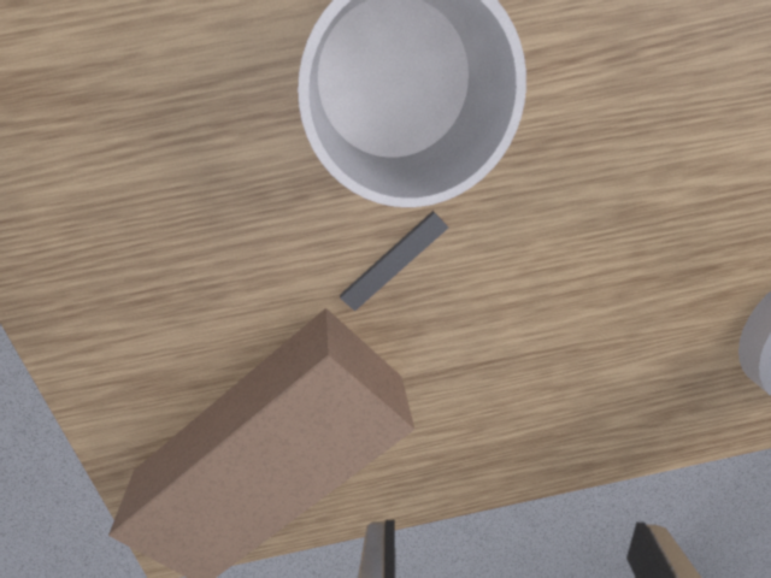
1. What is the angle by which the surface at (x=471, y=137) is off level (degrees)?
86
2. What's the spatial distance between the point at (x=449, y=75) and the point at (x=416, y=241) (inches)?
3.0
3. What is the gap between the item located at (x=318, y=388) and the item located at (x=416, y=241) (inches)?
0.4
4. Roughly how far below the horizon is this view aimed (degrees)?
63
